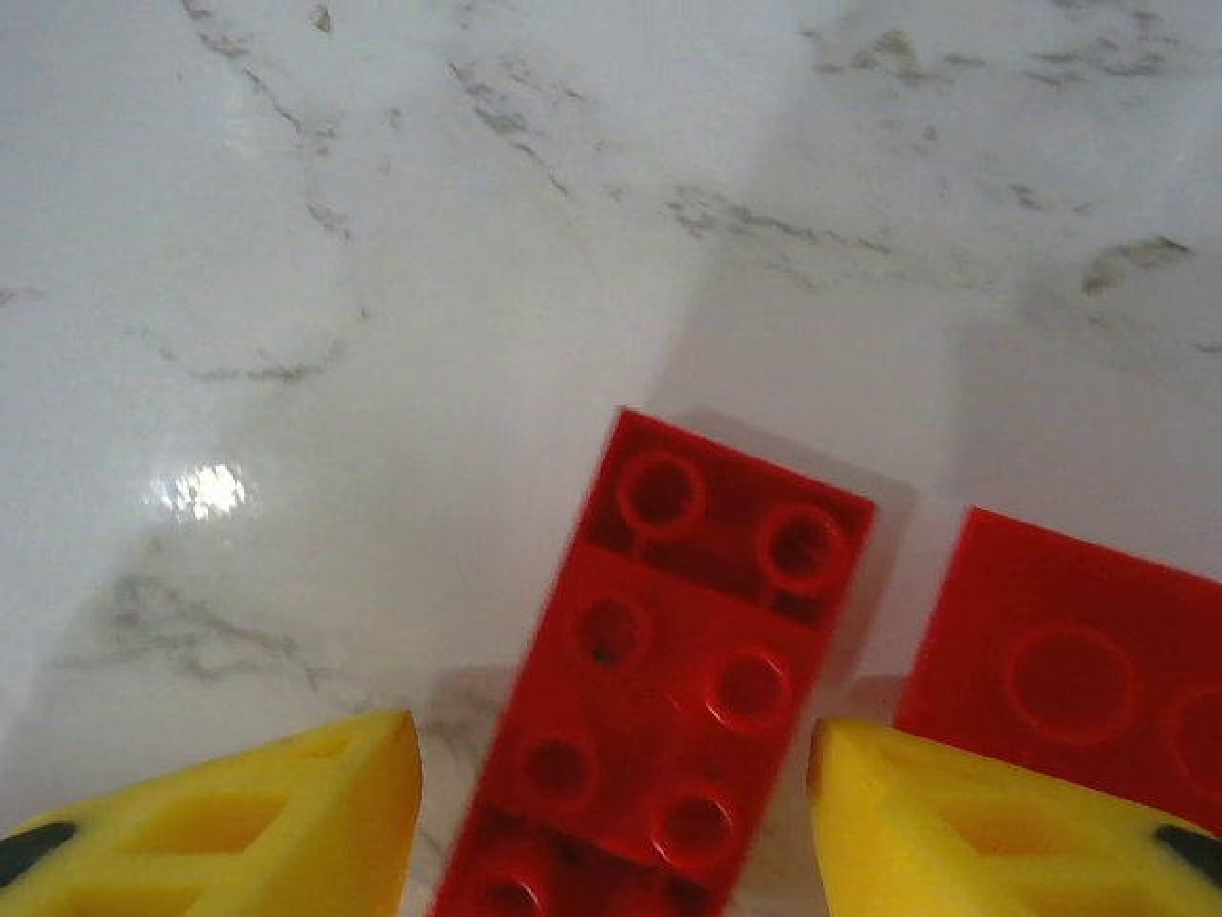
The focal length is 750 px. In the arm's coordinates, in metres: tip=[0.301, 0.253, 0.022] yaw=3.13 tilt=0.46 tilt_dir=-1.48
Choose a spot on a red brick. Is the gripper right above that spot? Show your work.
Red brick: at (676, 709)
Going straight down, the gripper lands at: (615, 754)
Offset right in the picture ≈ 0.008 m
Offset up in the picture ≈ 0.009 m
Picture right, in the arm's axes = (cos(yaw), sin(yaw)) = (cos(3.13), sin(3.13)) = (-1.000, 0.012)
Picture up, in the arm's axes = (-sin(yaw), cos(yaw)) = (-0.012, -1.000)
Move = offset right * picture right + offset up * picture up = 0.008 * (-1.000, 0.012) + 0.009 * (-0.012, -1.000) = (-0.008, -0.009) m
Goal = tip + move = (0.301, 0.253) + (-0.008, -0.009) = (0.293, 0.244) m
Distance to move = sqrt((-0.008)^2 + (-0.009)^2) = 0.012 m
Lined up (within 0.02 m)? 0.012 < 0.02, so yes
